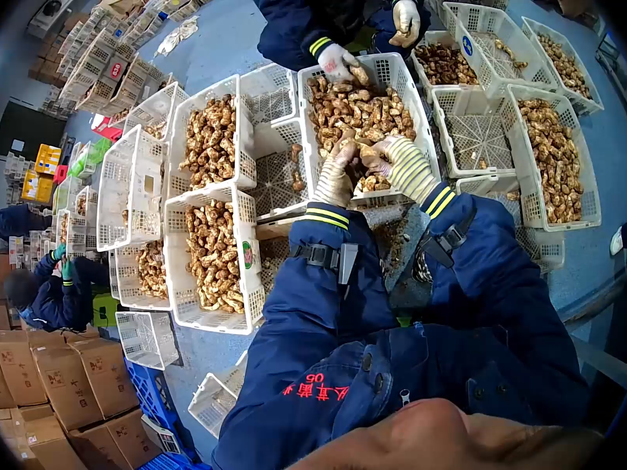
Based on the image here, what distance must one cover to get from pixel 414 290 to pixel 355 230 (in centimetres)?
53.5

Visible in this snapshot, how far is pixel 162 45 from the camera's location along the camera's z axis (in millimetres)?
1510

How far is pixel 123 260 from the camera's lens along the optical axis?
97.0 centimetres

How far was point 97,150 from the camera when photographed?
165.3 centimetres

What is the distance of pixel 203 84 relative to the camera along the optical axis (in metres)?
1.253

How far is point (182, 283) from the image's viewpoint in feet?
2.719

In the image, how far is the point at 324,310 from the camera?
36.4cm

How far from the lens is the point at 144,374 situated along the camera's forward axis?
1.142m

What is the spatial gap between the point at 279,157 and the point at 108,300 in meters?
1.544

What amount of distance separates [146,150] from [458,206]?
101.8cm

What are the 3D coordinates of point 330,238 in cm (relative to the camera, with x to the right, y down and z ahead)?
(2.8, 0.5, 38.8)

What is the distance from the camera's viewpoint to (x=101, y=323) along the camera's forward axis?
111.4 centimetres

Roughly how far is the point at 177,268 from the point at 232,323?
311 millimetres

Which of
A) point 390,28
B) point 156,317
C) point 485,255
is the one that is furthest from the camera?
point 156,317

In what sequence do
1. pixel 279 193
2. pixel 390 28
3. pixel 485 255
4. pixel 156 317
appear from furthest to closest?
pixel 156 317, pixel 279 193, pixel 390 28, pixel 485 255

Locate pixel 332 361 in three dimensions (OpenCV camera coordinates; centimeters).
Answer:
(2.4, 15.0, 25.5)

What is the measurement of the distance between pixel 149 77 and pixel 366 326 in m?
1.827

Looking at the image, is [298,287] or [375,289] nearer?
[298,287]

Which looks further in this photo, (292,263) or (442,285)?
(442,285)

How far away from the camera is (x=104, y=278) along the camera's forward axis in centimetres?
131.6

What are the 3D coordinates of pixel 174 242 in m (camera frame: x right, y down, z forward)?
(-0.527, 0.032, 0.804)

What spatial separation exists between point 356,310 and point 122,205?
3.668 ft

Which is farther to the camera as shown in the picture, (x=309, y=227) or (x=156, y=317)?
(x=156, y=317)
